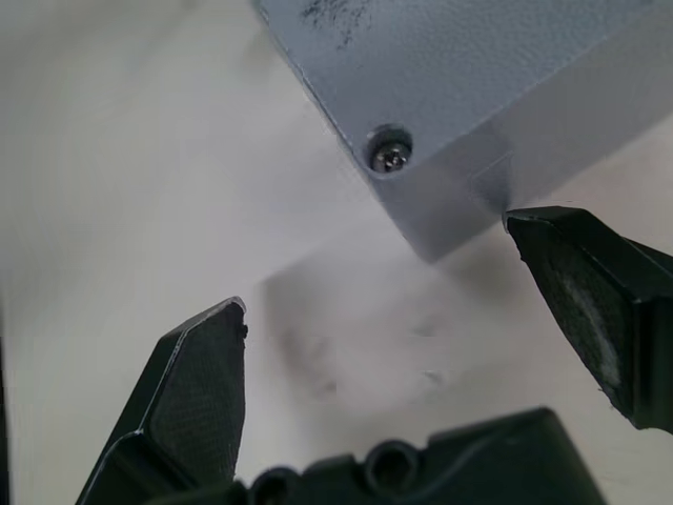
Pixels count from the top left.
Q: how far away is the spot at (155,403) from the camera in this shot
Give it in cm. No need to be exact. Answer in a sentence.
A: The depth is 7 cm.
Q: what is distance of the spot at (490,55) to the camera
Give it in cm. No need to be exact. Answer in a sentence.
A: It's 7 cm away.
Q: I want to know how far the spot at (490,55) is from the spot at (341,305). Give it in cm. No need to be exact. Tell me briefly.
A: Somewhere around 7 cm.
